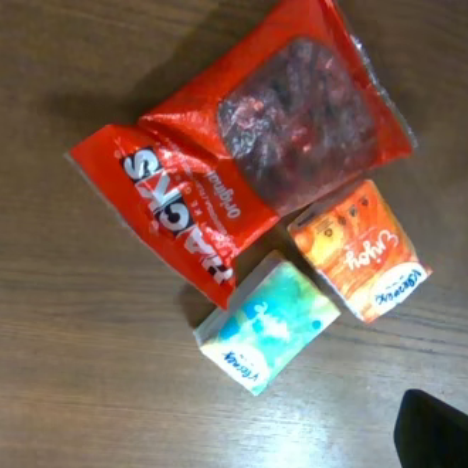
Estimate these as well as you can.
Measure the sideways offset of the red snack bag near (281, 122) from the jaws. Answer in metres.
right: 0.05 metres
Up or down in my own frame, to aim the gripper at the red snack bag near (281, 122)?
up
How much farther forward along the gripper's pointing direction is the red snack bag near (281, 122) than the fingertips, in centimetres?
roughly 17 centimetres
